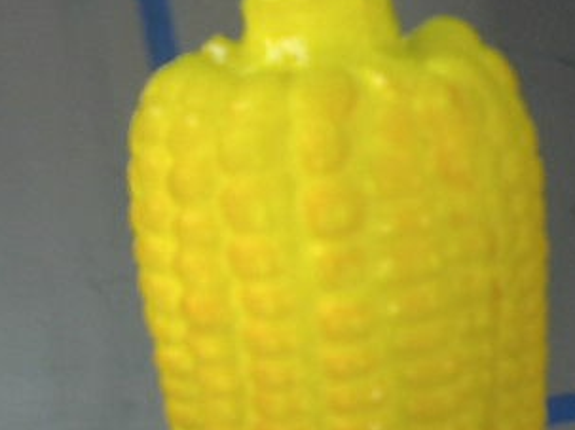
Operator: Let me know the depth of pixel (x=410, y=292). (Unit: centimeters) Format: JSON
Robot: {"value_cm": 9.5}
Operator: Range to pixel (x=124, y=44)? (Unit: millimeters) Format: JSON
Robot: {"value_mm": 281}
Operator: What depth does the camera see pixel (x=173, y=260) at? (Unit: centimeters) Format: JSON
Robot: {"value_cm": 10.0}
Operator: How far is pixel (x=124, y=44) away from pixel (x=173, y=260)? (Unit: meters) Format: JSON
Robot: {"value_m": 0.194}
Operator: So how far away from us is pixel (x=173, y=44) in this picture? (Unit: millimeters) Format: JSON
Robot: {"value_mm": 281}
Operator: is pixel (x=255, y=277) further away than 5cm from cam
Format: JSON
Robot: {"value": true}
